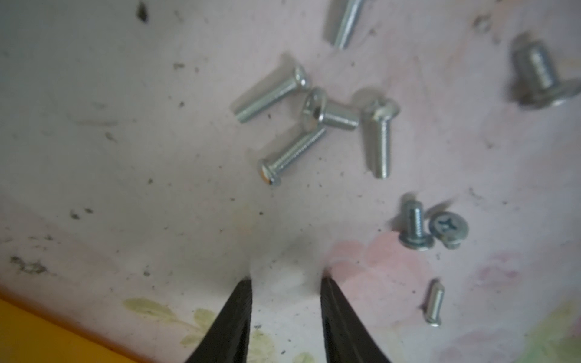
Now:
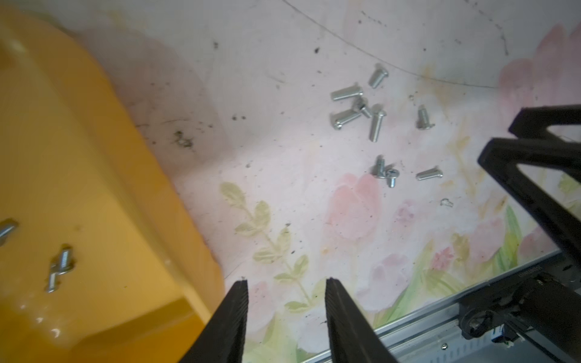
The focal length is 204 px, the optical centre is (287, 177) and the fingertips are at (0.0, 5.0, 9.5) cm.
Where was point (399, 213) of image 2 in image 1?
[480, 275]
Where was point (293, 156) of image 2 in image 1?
[215, 242]
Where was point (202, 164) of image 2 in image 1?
[79, 285]
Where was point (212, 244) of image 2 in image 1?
[162, 359]
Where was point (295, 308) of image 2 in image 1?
out of view
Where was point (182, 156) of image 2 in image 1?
[45, 284]
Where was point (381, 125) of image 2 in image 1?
[393, 135]
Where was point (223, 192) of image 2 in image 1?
[135, 310]
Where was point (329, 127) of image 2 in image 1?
[259, 179]
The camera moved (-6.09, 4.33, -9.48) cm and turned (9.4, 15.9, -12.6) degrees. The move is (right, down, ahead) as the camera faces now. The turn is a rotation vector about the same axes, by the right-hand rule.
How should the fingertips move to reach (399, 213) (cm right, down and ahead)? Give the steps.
Same point in image 1: (480, 275)
Lens distortion: small
With the camera's turn undone = (480, 275) rotated by (-9.4, -15.9, 12.6) degrees = (381, 329)
Shift in y = 329 - 213 = 116 px
Pixels from centre = 329 - 177 = 152 px
Depth = (focal length * move down - pixels from centre * move ahead) / shift = (204 * 4.33 - 152 * (-9.48)) / 116 = (883.32 - (-1440.96)) / 116 = 2324.28 / 116 = 20.0 cm
Right of the camera ≈ 11.0 cm
Down from the camera ≈ 3.3 cm
From the fingertips = (right, down, depth) - fingertips = (11.0, 3.3, 20.0) - (0.0, 5.0, 9.5) = (11.0, -1.7, 10.5) cm
If I closed now, would that point be between the fingertips? no
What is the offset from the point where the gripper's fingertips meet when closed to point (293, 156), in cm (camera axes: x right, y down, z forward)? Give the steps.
Same point in image 1: (215, 242)
Lens distortion: small
With the camera's turn undone = (215, 242) rotated by (-9.4, -15.9, 12.6) degrees = (113, 267)
Shift in x = 113 - 293 = -180 px
Pixels from centre = 113 - 287 = -174 px
Depth = (focal length * move right - pixels from centre * move ahead) / shift = (204 * (-6.09) - (-174) * (-9.48)) / (-180) = (-1242.36 - 1649.52) / (-180) = -2891.88 / (-180) = 16.1 cm
Right of the camera = (x - centre x) * depth / focal length = (293 - 287) * 16.1 / 204 = 0.5 cm
Down from the camera = (y - centre y) * depth / focal length = (156 - 177) * 16.1 / 204 = -1.7 cm
From the fingertips = (right, down, depth) - fingertips = (0.5, -1.7, 16.1) - (0.0, 5.0, 9.5) = (0.5, -6.7, 6.6) cm
If I closed now, would that point be between the fingertips? no
